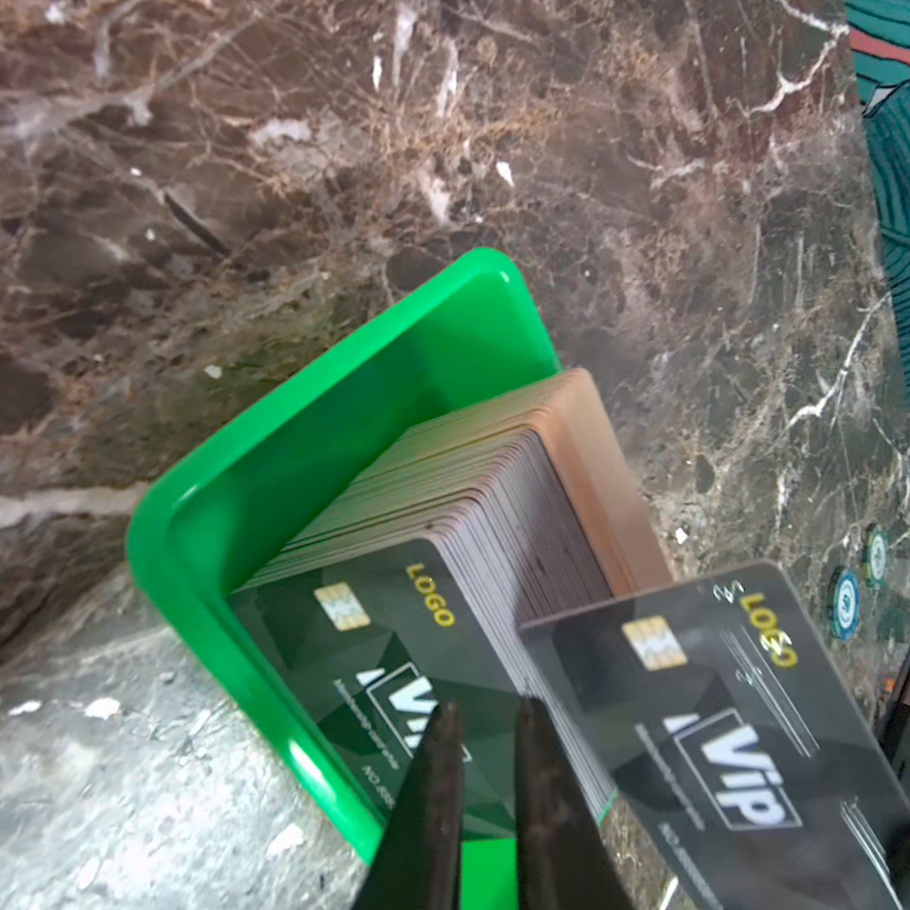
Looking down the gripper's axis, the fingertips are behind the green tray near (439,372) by 9.2 cm.
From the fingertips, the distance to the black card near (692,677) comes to 4.3 cm.
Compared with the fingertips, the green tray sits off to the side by 1.0 cm left.
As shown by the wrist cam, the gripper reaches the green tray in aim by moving up.
